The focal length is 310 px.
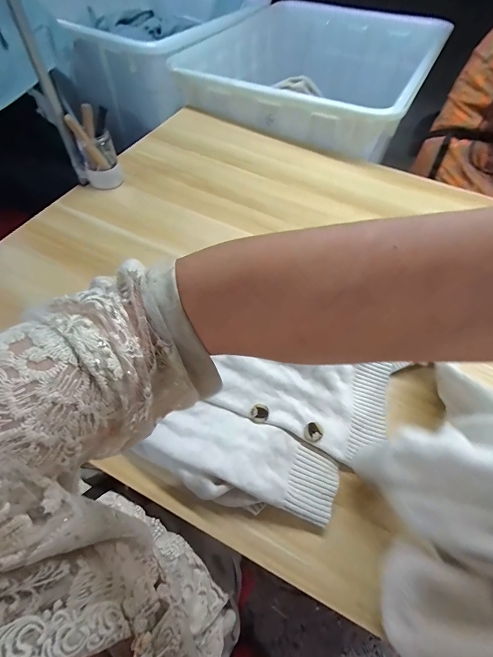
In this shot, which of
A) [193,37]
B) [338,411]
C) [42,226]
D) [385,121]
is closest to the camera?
[338,411]

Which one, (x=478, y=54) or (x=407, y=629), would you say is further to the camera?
(x=478, y=54)

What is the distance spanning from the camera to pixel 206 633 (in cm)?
38.2

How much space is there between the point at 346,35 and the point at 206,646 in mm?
2076

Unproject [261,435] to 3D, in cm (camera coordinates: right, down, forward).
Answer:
(2.1, 15.3, 44.1)

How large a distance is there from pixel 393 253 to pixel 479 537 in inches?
10.60

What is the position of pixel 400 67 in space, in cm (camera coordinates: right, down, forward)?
(66.9, -113.6, 134.1)

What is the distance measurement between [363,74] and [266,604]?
2.15 metres

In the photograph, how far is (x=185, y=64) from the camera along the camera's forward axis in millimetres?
1091

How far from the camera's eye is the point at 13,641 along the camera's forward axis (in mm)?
152

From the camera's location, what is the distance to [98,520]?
0.20 meters

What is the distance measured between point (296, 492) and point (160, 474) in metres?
0.19

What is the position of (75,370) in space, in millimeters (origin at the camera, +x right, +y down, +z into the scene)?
(-84, 21, 152)

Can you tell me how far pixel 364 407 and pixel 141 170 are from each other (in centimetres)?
81.5

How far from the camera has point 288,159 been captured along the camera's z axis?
99.1 centimetres

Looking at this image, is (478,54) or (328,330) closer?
(328,330)

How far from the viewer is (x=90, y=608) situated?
0.626ft

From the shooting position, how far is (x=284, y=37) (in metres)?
1.45

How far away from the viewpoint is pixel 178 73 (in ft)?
3.22

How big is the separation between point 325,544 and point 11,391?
1.408ft

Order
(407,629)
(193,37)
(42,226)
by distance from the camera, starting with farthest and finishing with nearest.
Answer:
(193,37) → (42,226) → (407,629)

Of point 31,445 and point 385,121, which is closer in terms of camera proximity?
point 31,445

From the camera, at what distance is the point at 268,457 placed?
16.84 inches
